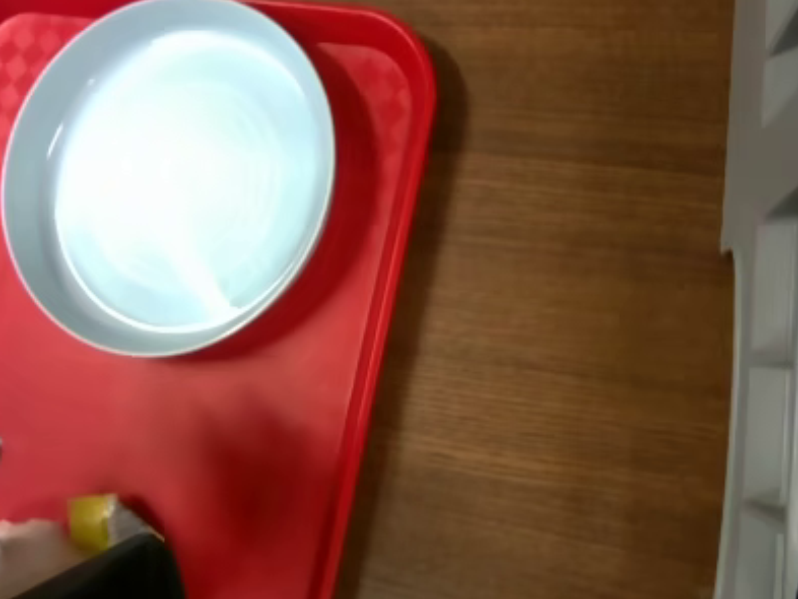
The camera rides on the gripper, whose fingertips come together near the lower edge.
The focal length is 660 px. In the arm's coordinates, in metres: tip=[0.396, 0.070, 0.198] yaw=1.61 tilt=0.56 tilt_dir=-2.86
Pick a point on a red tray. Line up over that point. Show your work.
Red tray: pixel (216, 433)
Where the gripper would land: (551, 459)
Offset right in the image ~ -0.166 m
Offset up in the image ~ 0.008 m
Image right, in the arm's axes = (cos(yaw), sin(yaw)) = (cos(1.61), sin(1.61)) = (-0.039, 0.999)
Image up, in the arm's axes = (-sin(yaw), cos(yaw)) = (-0.999, -0.039)
Move = offset right * image right + offset up * image up = -0.166 * (-0.039, 0.999) + 0.008 * (-0.999, -0.039) = (-0.002, -0.166) m
Goal = tip + move = (0.396, 0.070) + (-0.002, -0.166) = (0.394, -0.096) m
Distance to move = sqrt((-0.002)**2 + (-0.166)**2) = 0.166 m
Already lined up (within 0.02 m)? 0.166 >= 0.02, so no
